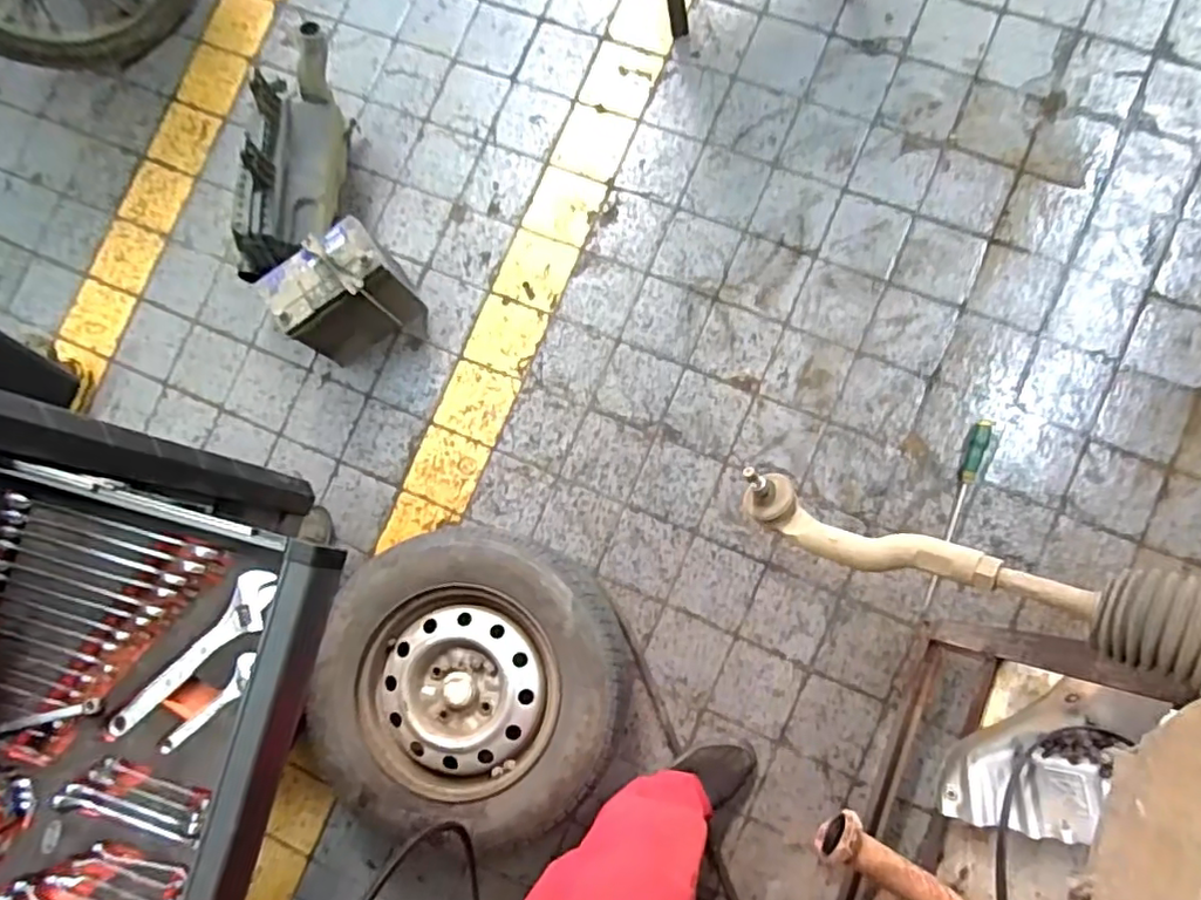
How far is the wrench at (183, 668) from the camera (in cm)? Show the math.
Edges: (268, 571), (116, 738)
Physical size across the line of sight ≈ 23.7 cm
Size in the image = √((268 − 116)² + (738 − 571)²) = 226 px
Focal length ≈ 690 px
Distance from the camera = focal length × physical size ÷ size in the image = 690 × 23.7 ÷ 226 = 72.4 cm
